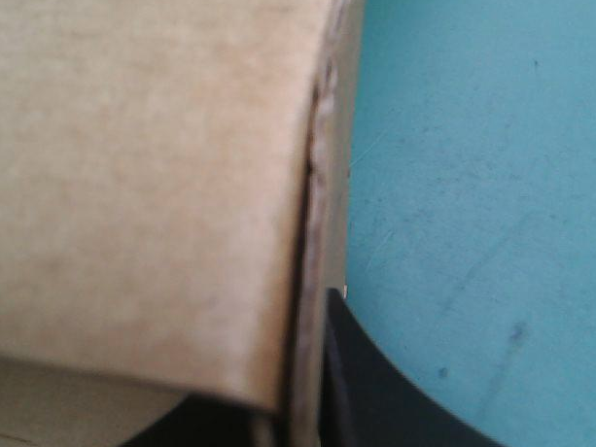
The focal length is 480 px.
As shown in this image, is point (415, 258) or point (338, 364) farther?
point (415, 258)

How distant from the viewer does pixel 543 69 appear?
10.21 inches

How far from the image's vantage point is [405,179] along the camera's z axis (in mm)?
251

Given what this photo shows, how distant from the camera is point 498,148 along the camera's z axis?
24.9cm

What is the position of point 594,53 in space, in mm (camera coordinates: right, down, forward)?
(160, -91, 258)

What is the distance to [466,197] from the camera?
24.4 cm

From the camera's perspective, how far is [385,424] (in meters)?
0.068

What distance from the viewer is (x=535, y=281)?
22.7 cm

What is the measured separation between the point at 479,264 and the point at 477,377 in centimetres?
5.1

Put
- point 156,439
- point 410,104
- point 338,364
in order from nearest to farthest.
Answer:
point 156,439 < point 338,364 < point 410,104

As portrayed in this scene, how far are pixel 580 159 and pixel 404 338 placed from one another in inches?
4.94

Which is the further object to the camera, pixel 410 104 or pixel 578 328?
pixel 410 104

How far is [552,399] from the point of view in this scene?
0.212 meters

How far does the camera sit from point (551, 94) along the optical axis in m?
0.254

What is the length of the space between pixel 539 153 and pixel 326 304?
0.188 metres

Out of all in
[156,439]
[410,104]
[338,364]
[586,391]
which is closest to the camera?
[156,439]

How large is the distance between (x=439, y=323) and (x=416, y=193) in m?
0.065

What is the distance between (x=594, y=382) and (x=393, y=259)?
0.098 meters

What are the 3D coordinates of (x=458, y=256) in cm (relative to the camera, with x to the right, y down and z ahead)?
(7.8, 1.6, 23.6)

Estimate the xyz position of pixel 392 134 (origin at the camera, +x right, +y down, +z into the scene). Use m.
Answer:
(0.051, -0.049, 0.260)

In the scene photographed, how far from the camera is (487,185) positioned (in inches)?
9.61

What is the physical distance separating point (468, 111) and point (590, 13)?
3.62 inches
